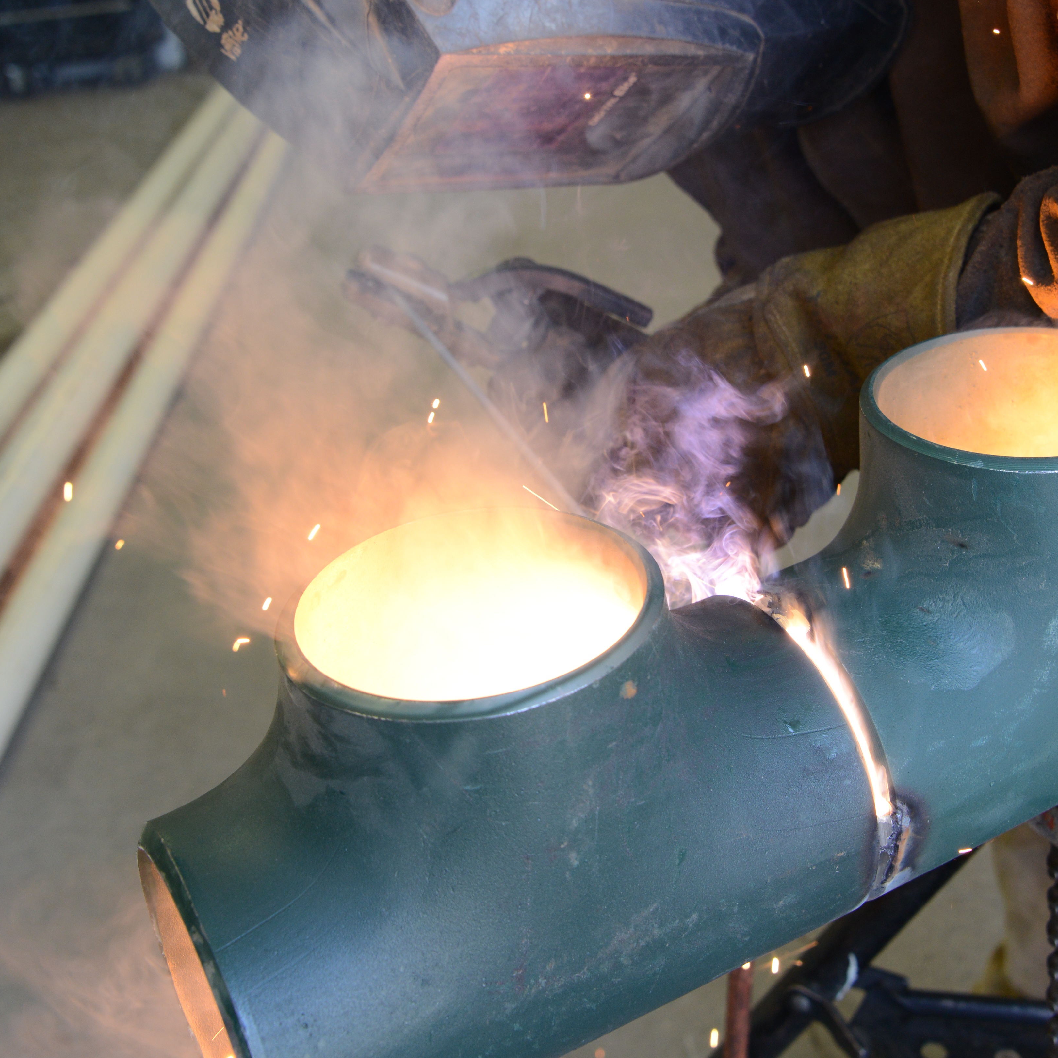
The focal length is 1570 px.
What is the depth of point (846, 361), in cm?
72.7
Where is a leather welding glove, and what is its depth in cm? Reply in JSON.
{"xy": [770, 393], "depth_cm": 73.5}
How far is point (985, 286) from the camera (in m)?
0.67
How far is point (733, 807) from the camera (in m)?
0.50
